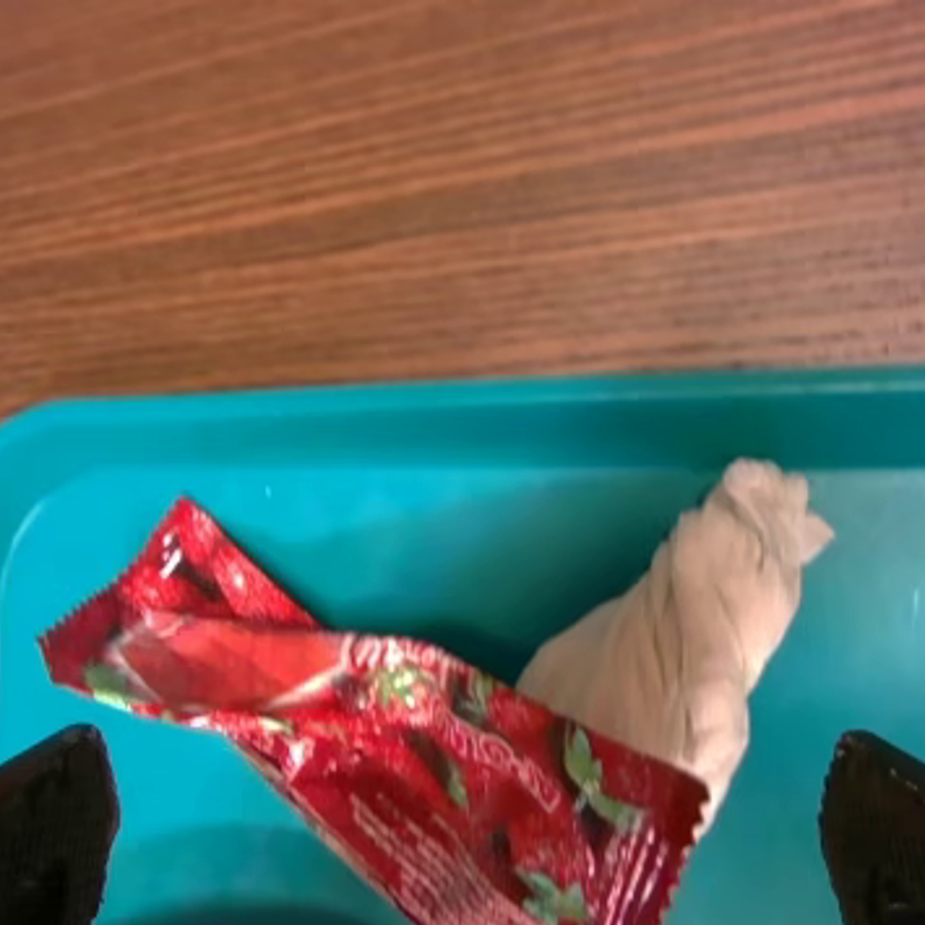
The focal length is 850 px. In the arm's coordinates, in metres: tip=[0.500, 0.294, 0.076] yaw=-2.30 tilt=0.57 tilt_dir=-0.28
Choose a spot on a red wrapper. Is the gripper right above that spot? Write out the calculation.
Red wrapper: at (504, 819)
Spot straight below the gripper: (527, 711)
Offset right in the image ~ -0.005 m
Offset up in the image ~ -0.019 m
Image right, in the arm's axes = (cos(yaw), sin(yaw)) = (cos(-2.30), sin(-2.30)) = (-0.666, -0.746)
Image up, in the arm's axes = (-sin(yaw), cos(yaw)) = (0.746, -0.666)
Move = offset right * image right + offset up * image up = -0.005 * (-0.666, -0.746) + (-0.019) * (0.746, -0.666) = (-0.011, 0.016) m
Target = tip + move = (0.500, 0.294) + (-0.011, 0.016) = (0.489, 0.310) m
Distance to move = sqrt((-0.011)**2 + 0.016**2) = 0.019 m
Lined up (within 0.02 m)? 0.019 < 0.02, so yes
